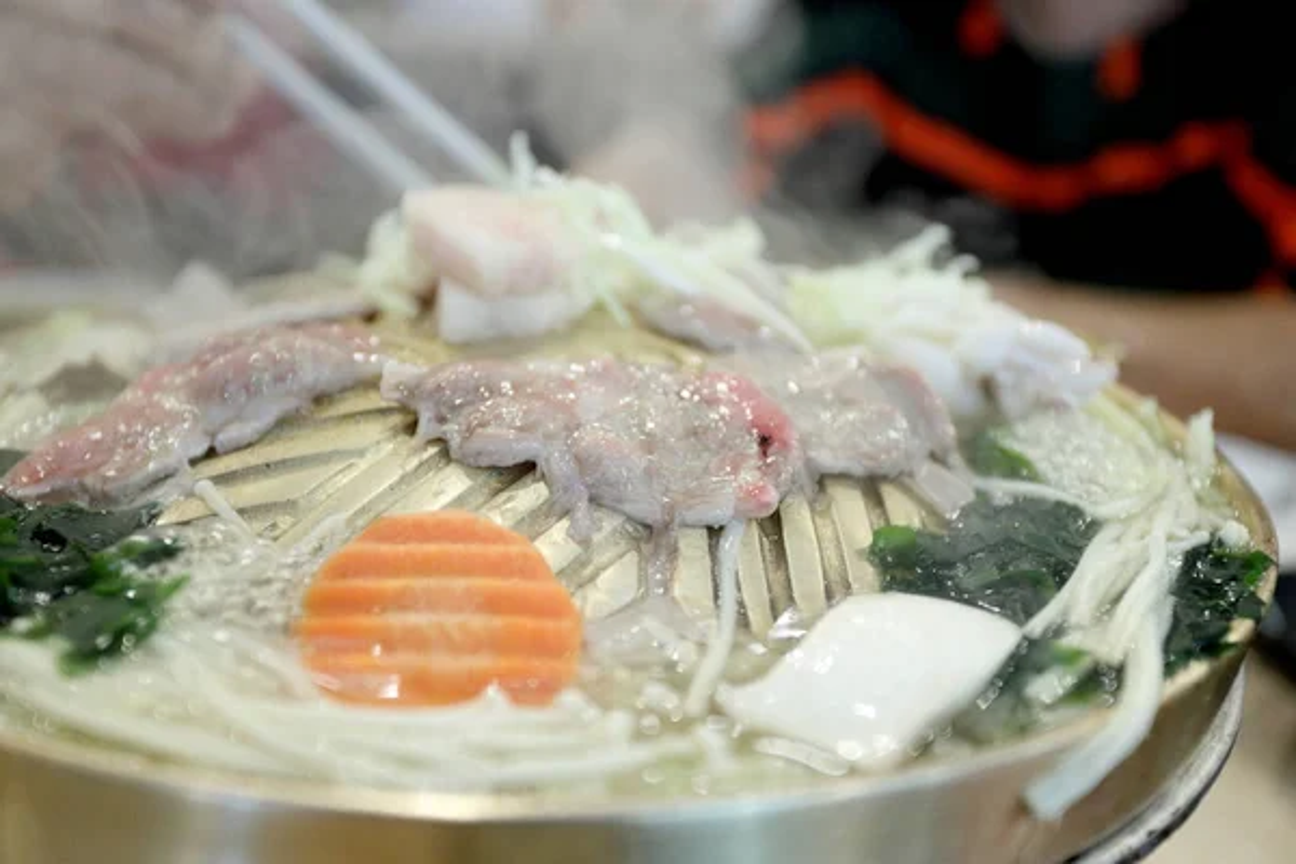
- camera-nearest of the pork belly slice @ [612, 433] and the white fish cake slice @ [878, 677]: white fish cake slice
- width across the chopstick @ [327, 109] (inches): 0.4
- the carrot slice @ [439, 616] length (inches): 1.9
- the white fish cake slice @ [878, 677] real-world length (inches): 2.0
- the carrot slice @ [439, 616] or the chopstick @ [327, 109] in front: carrot slice
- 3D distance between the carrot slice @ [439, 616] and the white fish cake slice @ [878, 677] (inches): 3.0
